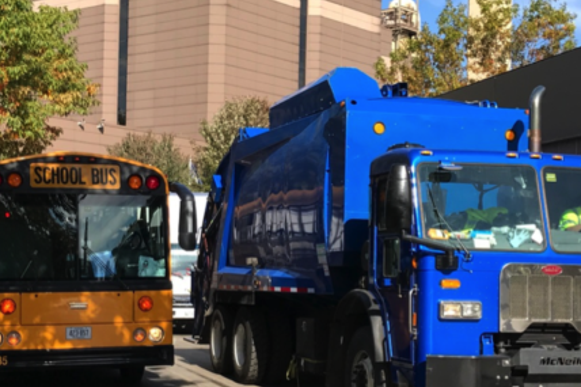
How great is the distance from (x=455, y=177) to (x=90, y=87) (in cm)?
2518

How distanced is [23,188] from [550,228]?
6337 mm

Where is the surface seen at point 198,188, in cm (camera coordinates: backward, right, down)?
(-6188, -561, -33)

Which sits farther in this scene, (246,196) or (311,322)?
(246,196)

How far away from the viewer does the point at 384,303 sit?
30.5ft

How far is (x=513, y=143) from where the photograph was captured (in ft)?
36.2

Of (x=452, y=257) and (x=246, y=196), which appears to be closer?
(x=452, y=257)

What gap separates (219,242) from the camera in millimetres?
15183

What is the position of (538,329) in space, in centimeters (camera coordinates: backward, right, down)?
(-883, 214, 117)

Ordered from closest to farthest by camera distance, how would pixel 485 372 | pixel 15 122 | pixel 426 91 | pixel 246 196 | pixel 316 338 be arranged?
pixel 485 372 → pixel 316 338 → pixel 246 196 → pixel 15 122 → pixel 426 91

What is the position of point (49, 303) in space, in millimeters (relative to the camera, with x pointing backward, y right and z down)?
(-11842, -2837, 1295)

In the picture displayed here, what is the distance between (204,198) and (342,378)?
11.8m

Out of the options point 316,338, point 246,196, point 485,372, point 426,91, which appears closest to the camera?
point 485,372

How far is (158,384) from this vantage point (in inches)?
534

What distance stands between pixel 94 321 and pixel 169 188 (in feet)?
6.48

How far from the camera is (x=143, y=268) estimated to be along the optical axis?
12.4 meters

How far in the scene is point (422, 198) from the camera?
29.2ft

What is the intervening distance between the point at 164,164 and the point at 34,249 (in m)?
49.5

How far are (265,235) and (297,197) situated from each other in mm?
1472

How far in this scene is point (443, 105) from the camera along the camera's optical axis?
424 inches

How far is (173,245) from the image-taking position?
2338cm

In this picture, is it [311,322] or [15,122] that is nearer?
[311,322]

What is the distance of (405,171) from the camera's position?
872 cm
